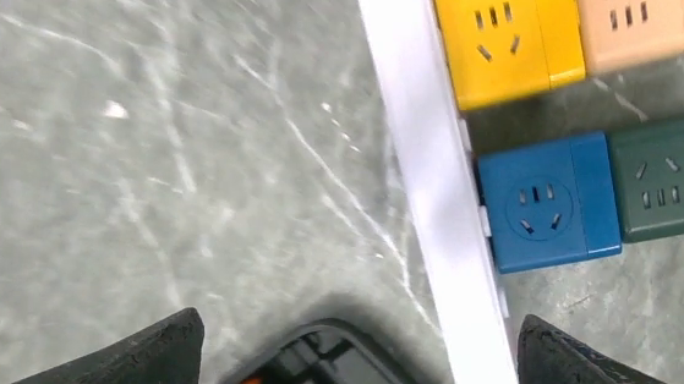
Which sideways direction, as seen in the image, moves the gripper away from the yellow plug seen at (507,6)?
left

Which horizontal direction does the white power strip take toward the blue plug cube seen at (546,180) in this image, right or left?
right

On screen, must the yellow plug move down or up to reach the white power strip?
down

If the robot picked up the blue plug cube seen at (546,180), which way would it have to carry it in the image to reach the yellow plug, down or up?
up

